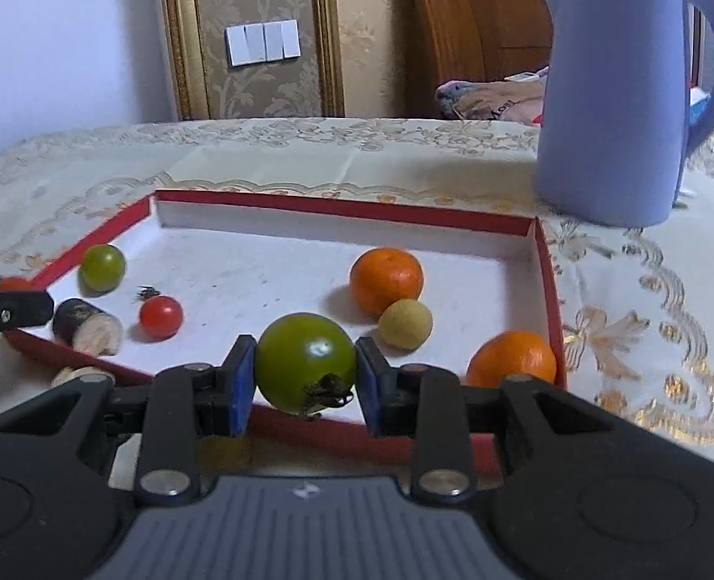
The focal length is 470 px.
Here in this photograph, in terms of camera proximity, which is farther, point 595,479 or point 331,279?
point 331,279

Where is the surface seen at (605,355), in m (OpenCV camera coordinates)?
(0.145, 0.041, 0.249)

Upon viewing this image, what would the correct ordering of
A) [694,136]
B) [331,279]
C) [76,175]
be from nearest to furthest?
[331,279]
[694,136]
[76,175]

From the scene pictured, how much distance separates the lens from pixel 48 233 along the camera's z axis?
40.0 cm

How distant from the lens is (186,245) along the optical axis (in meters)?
0.368

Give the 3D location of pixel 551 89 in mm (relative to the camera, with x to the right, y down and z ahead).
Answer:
(185, -179, 387)

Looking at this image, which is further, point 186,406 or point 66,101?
point 66,101

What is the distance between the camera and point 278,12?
939 mm

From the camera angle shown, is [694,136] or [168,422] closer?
[168,422]

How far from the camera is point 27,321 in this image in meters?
0.174

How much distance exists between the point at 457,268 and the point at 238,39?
0.861 meters

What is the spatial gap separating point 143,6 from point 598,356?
1.083 m

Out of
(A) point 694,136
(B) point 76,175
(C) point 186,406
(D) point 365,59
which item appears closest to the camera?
(C) point 186,406

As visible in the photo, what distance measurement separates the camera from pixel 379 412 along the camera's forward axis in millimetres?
103

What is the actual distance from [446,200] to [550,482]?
38.4 cm

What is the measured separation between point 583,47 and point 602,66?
2.3cm

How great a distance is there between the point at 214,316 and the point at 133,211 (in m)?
0.141

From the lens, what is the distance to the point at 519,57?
4.226ft

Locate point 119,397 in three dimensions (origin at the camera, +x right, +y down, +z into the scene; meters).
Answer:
(-0.047, 0.023, 0.086)

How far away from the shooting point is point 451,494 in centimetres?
6.0

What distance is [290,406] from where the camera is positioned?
13.2 cm

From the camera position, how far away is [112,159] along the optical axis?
0.575 meters

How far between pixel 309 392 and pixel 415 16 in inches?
50.41
